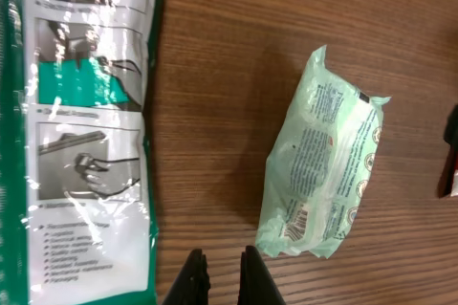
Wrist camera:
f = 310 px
[request] If the end effector travels 130mm straight along where it's pointed, does it stop short of the wipes pack located at x=321, y=158? Write 1 for yes and 0 for no.
[reply] 0
[request] Measure the sideways offset of the wipes pack located at x=321, y=158 from the jaws.
[reply] That's 60mm right.
